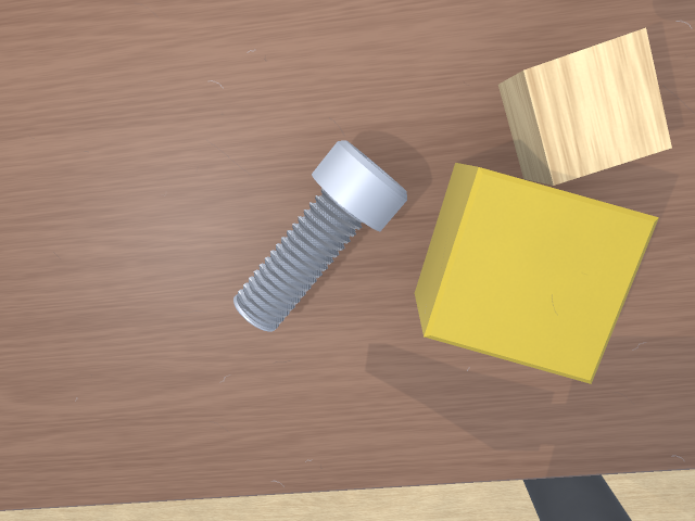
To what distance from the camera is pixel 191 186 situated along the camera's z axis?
7.95 inches

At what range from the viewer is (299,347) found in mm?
212

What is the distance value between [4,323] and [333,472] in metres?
0.149

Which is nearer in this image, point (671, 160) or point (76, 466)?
point (671, 160)

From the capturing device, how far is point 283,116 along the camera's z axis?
0.194 metres

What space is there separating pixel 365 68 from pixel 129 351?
0.477 ft

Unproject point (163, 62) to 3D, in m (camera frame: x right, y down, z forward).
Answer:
(-0.067, -0.072, 0.193)

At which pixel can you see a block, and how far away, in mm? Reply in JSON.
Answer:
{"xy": [529, 271], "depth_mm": 148}

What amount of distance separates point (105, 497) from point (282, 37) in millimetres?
206

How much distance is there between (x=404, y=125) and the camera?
0.192 metres

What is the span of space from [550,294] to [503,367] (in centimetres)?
6.7

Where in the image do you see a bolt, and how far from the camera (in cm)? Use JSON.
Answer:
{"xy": [320, 233], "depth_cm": 17.9}

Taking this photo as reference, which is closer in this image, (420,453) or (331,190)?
(331,190)

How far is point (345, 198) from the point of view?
0.551 feet

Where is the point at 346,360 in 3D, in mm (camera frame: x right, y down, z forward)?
(0, 40, 212)

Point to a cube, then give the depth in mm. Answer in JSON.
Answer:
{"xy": [586, 111], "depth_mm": 154}

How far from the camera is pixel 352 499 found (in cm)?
102.4

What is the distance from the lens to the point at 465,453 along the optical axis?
21.7 centimetres

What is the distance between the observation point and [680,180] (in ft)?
0.622
